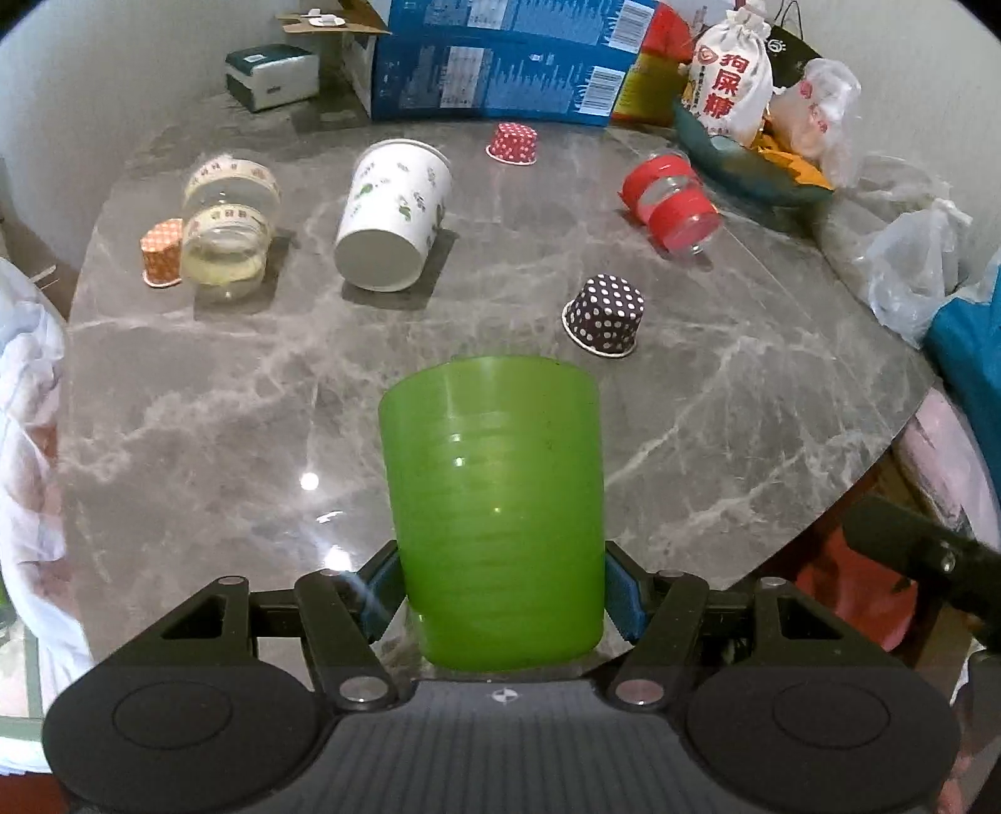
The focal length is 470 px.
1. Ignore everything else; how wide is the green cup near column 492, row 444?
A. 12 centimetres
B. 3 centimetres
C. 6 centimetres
C
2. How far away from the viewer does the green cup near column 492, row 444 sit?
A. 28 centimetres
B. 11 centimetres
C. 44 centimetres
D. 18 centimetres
B
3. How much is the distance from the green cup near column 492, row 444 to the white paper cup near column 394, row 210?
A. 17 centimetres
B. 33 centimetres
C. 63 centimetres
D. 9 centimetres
A
